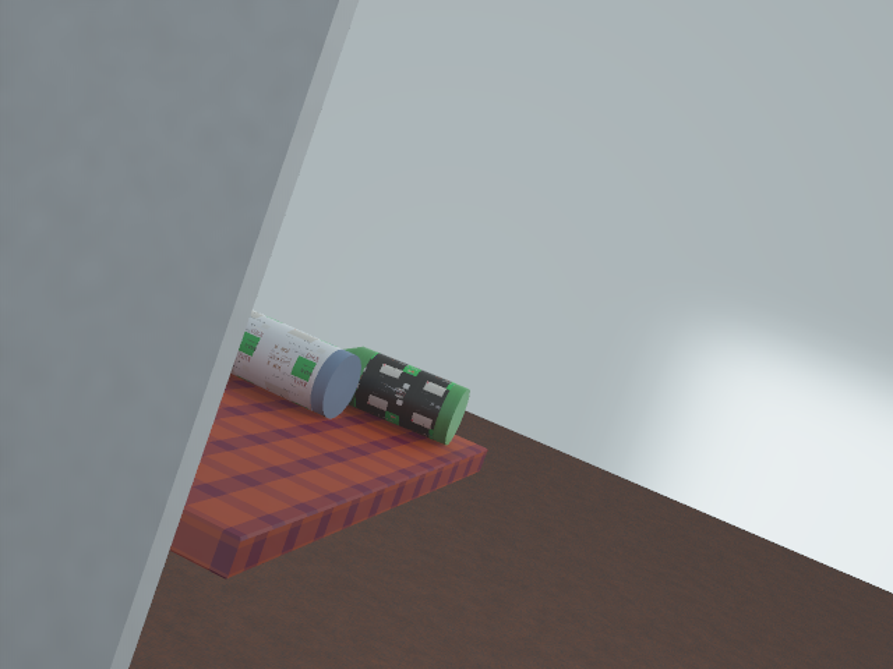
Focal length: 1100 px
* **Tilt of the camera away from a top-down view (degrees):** 83°
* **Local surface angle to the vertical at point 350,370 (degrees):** 0°
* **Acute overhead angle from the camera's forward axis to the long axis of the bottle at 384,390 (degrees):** 79°
